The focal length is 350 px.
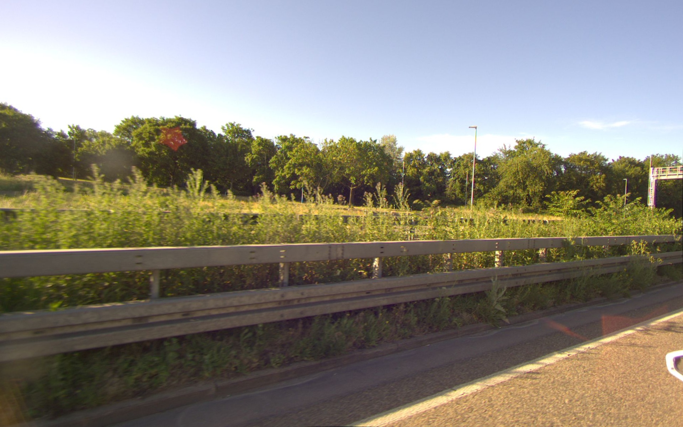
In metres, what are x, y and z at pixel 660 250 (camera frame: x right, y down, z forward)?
(8.21, 0.86, 9.09)

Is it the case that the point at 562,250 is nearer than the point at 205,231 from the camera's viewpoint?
No

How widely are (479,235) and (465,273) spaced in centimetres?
178

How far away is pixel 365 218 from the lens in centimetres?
554

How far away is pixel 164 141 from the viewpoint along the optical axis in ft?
201

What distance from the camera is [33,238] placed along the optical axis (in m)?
3.37

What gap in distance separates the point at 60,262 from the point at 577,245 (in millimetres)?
8524

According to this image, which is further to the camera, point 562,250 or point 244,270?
point 562,250

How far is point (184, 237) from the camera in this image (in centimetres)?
398

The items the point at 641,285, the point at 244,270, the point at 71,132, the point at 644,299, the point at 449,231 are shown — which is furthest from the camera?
the point at 71,132

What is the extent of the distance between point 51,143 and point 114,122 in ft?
86.4

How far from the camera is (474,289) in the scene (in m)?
5.66

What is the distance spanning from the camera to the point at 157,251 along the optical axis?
3082 millimetres

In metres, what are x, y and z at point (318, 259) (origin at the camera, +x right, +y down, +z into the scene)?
(-0.32, 0.52, 4.38)

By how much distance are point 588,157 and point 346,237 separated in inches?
3686

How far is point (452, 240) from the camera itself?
5173 mm

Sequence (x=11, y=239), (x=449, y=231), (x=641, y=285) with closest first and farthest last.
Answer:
(x=11, y=239)
(x=449, y=231)
(x=641, y=285)

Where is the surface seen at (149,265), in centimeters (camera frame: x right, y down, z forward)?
(-175, 43, 315)

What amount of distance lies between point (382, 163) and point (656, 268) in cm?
6171

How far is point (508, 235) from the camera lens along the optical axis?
6.14 meters

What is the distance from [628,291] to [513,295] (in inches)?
155

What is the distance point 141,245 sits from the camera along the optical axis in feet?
12.1

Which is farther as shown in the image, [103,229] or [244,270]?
[244,270]
